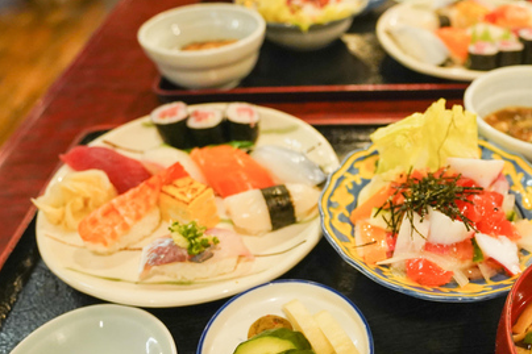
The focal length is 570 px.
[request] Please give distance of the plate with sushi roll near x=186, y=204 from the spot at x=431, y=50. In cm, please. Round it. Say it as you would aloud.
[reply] Twenty-six centimetres.
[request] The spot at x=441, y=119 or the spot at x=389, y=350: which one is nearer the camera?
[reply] The spot at x=389, y=350.
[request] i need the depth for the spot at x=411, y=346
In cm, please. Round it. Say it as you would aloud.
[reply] Thirty centimetres.
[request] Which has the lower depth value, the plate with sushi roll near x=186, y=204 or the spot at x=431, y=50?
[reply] The plate with sushi roll near x=186, y=204.
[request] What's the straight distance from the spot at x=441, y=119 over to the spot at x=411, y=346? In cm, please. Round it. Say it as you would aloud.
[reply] Fourteen centimetres.
